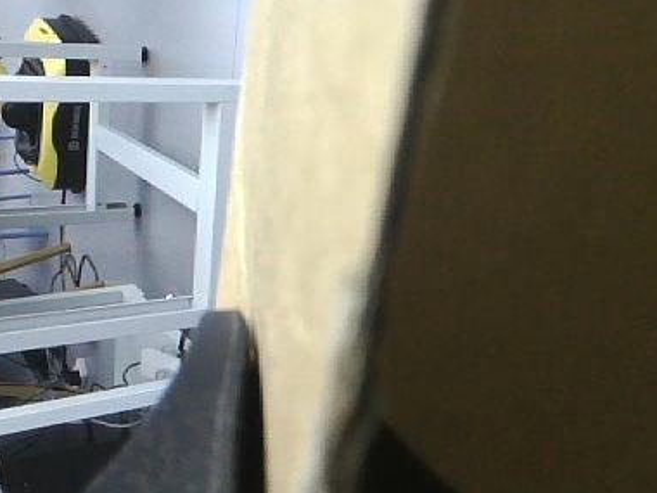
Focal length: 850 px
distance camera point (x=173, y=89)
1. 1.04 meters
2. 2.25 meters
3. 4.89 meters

2.

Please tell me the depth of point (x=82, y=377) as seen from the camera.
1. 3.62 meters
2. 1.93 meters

1.

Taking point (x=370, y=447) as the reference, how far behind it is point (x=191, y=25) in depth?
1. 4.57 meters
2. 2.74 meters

2.

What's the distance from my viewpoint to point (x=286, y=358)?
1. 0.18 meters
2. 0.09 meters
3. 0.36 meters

2.

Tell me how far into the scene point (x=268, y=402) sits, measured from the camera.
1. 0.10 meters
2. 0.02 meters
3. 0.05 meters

1.

